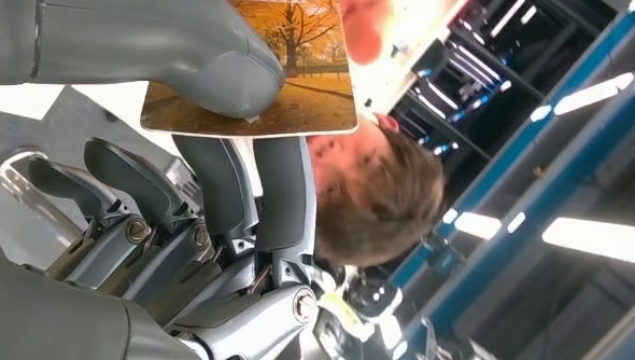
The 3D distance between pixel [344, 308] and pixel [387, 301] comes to 0.18 m.
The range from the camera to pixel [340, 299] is 1.89 m.
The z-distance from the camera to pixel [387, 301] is 1.91 m.
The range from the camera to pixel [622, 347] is 1.83 m.
